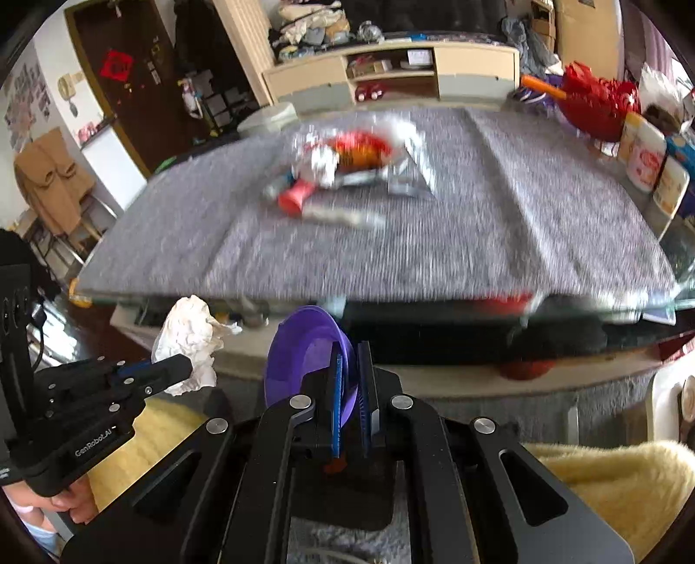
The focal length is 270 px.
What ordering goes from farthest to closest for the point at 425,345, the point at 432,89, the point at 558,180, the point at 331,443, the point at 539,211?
the point at 432,89 > the point at 425,345 > the point at 558,180 > the point at 539,211 > the point at 331,443

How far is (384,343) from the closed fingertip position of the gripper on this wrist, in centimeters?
23.4

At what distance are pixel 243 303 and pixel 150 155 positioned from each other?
213.9 cm

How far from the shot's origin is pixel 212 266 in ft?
0.84

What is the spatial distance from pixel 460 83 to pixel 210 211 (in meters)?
1.48

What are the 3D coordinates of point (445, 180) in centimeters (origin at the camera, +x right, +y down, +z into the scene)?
(10.6, -11.2, 25.6)

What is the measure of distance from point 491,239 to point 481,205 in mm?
46

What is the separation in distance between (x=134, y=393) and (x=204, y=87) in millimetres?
2410

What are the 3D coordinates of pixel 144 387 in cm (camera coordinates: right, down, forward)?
(-12.0, 6.1, 11.6)

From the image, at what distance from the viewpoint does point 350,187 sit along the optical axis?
0.925 feet

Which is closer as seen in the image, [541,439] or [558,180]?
[558,180]

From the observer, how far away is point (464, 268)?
18.9 cm

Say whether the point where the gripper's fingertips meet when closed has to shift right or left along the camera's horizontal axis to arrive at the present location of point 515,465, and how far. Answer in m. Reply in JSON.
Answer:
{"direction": "right", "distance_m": 0.044}

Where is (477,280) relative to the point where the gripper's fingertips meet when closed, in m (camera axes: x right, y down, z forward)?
(0.095, -0.040, 0.051)

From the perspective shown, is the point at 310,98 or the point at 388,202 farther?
the point at 310,98

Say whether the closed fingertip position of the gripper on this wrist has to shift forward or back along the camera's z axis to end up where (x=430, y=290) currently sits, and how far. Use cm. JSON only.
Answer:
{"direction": "forward", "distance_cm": 5.6}

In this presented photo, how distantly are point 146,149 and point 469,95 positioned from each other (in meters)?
2.23

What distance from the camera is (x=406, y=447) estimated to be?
2.57 inches

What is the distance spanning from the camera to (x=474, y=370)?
0.43 metres

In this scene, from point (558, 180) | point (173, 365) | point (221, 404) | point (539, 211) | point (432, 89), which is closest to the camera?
point (173, 365)

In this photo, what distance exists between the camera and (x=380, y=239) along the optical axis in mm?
225

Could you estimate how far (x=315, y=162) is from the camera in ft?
0.77

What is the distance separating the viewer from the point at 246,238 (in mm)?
271

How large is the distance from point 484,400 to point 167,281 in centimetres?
57.0

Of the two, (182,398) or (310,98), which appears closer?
(182,398)

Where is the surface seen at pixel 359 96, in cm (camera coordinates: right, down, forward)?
(7.7, -116.6, 134.2)

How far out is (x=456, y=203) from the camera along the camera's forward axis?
0.23m
